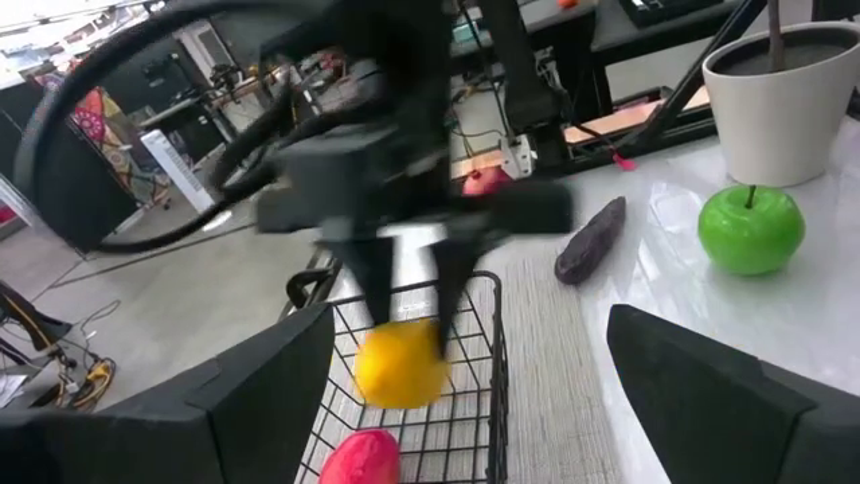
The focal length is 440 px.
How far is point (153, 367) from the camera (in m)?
2.412
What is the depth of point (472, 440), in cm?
37.6
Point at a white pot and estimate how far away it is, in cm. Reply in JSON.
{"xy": [777, 109], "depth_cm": 42.1}
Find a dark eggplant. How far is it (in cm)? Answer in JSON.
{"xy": [589, 246], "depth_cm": 47.5}
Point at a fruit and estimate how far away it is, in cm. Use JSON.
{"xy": [750, 217], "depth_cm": 37.2}
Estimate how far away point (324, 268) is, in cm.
67.1
